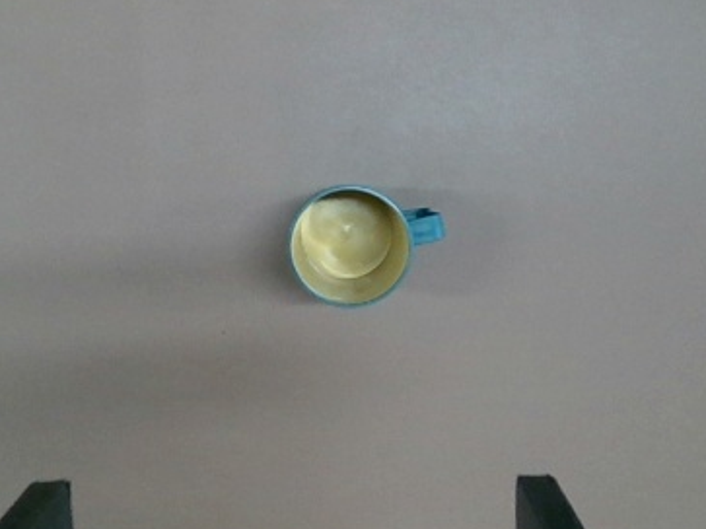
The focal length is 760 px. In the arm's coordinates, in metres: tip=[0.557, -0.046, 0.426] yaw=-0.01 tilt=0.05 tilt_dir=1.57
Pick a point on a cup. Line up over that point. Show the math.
Cup: pixel (351, 240)
Where the gripper would land: (326, 257)
Gap right in the image ≈ 0.019 m
Gap up in the image ≈ 0.013 m
Image right, in the arm's axes = (cos(yaw), sin(yaw)) = (cos(-0.01), sin(-0.01)) = (1.000, -0.010)
Image up, in the arm's axes = (-sin(yaw), cos(yaw)) = (0.010, 1.000)
Move = gap right · image right + gap up · image up = 0.019 · (1.000, -0.010) + 0.013 · (0.010, 1.000) = (0.019, 0.013) m
New position = tip + move = (0.557, -0.046) + (0.019, 0.013) = (0.576, -0.033) m
Distance to move = √(0.019² + 0.013²) = 0.023 m
Lined up to begin with (within 0.02 m)? 0.023 ≥ 0.02, so no
